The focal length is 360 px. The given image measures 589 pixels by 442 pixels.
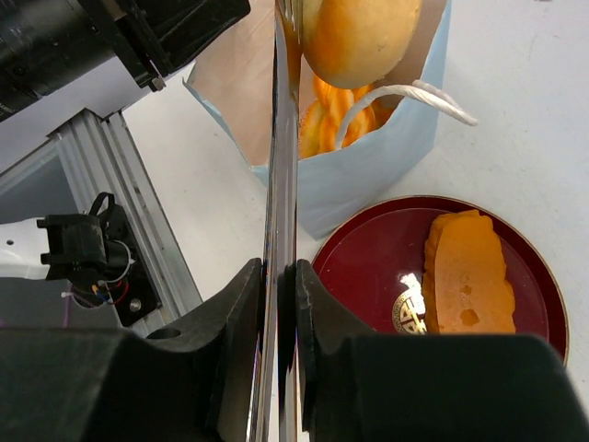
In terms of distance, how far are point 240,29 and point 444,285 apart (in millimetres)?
345

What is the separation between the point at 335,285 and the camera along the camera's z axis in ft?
1.595

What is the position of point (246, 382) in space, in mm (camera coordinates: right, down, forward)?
(-13, 42, 96)

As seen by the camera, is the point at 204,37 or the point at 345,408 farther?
the point at 204,37

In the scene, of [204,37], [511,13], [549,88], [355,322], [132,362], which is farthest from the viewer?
[511,13]

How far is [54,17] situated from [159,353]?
23.7cm

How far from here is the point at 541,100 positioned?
477 millimetres

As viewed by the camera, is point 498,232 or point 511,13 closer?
point 498,232

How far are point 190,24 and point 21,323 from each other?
1.994 feet

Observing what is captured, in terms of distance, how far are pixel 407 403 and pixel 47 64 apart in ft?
0.860

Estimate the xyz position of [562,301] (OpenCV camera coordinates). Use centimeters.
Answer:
(30.1, 8.4, 39.9)

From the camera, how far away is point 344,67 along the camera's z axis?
15.9 cm

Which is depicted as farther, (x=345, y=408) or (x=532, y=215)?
(x=532, y=215)

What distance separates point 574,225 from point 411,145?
23.5 cm

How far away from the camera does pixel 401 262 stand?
1.551 feet

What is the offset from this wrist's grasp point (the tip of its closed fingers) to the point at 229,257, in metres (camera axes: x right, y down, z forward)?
(-0.091, 0.030, 0.390)

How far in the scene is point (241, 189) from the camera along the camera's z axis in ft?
1.837

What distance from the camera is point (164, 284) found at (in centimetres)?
56.4

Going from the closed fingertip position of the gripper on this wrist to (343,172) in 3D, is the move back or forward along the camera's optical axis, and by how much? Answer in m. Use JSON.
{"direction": "forward", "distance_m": 0.153}

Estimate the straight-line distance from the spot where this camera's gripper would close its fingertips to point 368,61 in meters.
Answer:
0.097

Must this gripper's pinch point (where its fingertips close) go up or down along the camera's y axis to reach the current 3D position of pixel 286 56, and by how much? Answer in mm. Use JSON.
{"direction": "up", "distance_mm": 91}

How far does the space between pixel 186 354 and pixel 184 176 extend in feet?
1.906

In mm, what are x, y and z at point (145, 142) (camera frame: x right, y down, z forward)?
(-262, -148, 630)

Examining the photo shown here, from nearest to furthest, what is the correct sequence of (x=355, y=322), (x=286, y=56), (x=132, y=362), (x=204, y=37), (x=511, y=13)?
(x=132, y=362) < (x=355, y=322) < (x=286, y=56) < (x=204, y=37) < (x=511, y=13)

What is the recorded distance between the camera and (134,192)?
62.5 centimetres

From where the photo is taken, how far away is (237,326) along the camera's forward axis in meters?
0.082

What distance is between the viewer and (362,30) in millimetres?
144
